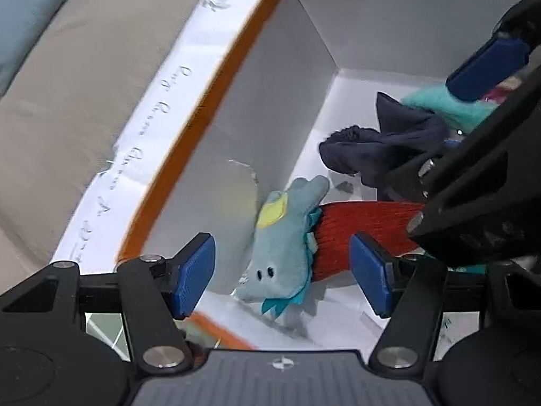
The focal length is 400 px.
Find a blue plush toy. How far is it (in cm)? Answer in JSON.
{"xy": [278, 275], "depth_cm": 22.5}
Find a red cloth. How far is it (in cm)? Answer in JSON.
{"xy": [367, 219], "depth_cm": 21.5}
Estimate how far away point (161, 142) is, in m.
0.404
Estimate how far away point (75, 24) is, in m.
0.670
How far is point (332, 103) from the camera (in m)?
0.317
